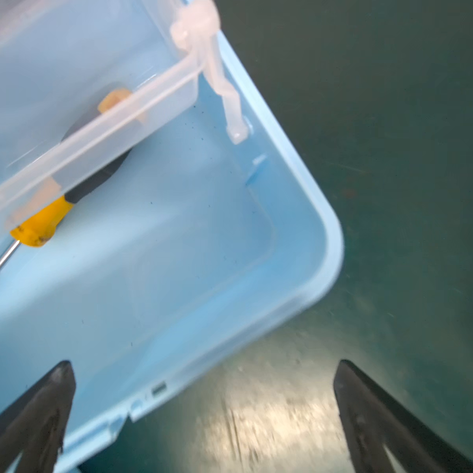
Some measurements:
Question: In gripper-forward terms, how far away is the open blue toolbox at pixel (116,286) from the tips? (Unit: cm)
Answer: Around 8 centimetres.

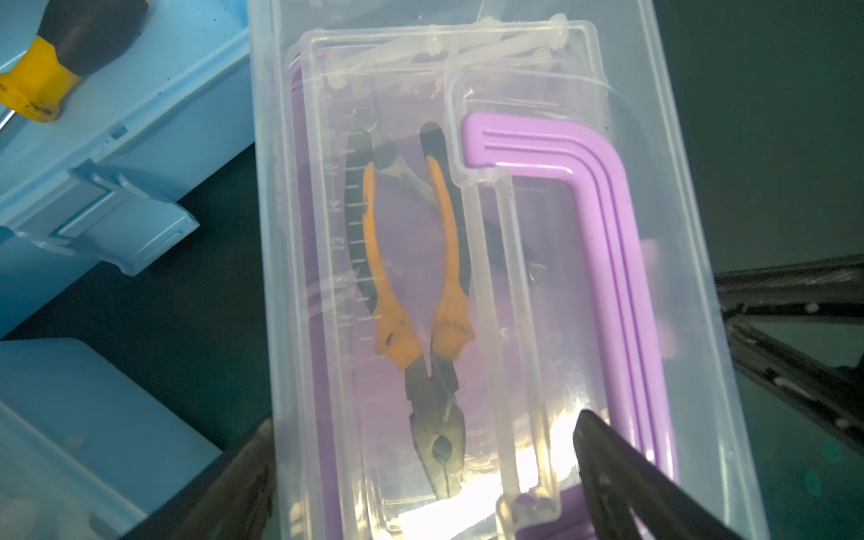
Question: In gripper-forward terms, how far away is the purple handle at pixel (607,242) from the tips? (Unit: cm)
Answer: Around 3 centimetres.

